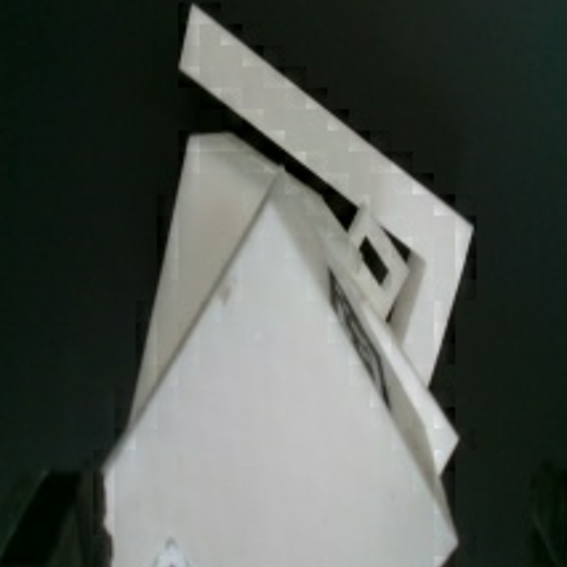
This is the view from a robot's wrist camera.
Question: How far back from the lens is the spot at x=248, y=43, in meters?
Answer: Depth: 0.25 meters.

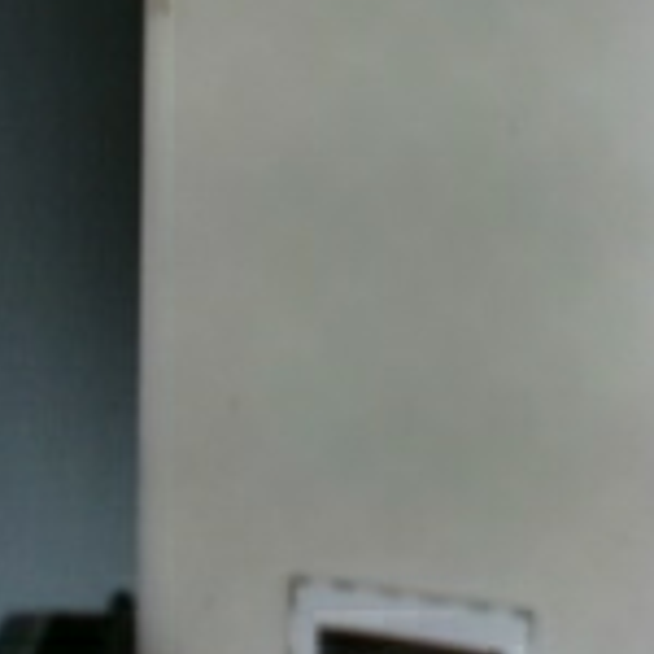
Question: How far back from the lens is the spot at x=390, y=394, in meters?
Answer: Depth: 0.07 meters.

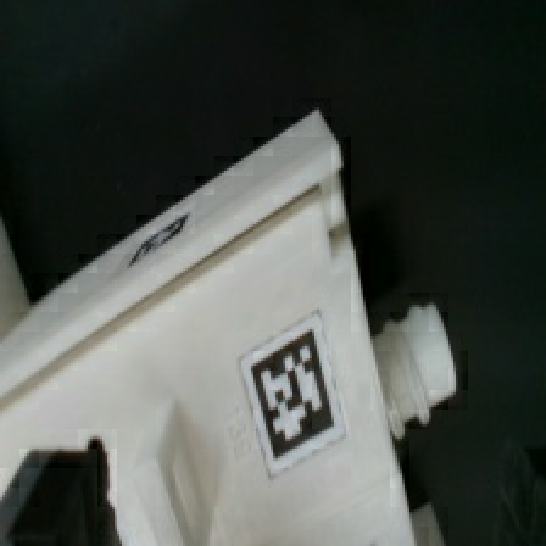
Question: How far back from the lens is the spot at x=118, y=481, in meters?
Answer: Depth: 0.12 meters.

